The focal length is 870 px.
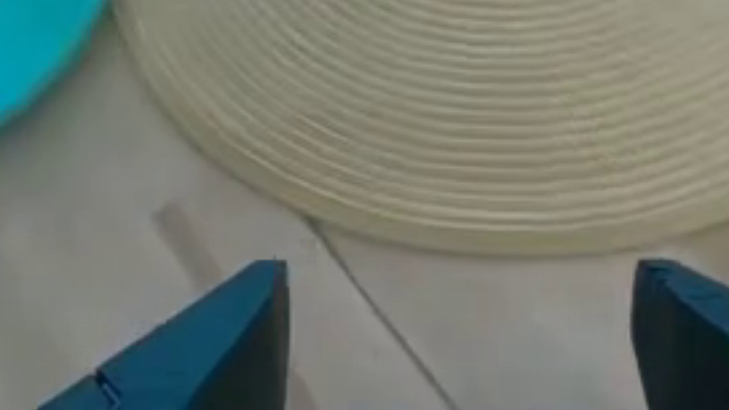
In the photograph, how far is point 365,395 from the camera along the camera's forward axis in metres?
0.281

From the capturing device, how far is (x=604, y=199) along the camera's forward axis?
0.919ft

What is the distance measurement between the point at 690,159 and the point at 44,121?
0.245 meters

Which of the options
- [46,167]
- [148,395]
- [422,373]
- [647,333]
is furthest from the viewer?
[46,167]

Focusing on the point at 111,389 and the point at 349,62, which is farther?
the point at 349,62

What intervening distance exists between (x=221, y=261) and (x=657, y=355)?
228 mm

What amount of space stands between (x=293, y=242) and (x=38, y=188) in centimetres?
10.9

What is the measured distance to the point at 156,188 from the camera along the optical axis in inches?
12.88

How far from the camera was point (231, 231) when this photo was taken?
31.3cm

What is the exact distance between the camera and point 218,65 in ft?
1.110

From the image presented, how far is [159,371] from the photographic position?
0.076 m

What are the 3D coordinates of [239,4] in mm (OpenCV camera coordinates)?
(-49, -80, 346)

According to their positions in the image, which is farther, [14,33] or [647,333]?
[14,33]

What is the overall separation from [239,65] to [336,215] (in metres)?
0.076

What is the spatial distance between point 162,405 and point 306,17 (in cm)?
28.0

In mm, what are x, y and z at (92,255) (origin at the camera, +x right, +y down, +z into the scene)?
(-99, 18, 324)

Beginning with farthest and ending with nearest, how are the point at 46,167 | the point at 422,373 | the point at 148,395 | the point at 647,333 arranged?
1. the point at 46,167
2. the point at 422,373
3. the point at 647,333
4. the point at 148,395

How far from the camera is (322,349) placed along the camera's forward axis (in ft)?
0.949

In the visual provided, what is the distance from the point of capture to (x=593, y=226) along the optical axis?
0.278m

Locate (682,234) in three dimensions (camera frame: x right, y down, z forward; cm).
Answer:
(10.0, 0.9, 27.0)

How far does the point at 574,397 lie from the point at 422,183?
87 millimetres

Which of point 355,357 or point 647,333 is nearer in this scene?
point 647,333

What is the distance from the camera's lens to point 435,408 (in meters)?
0.273
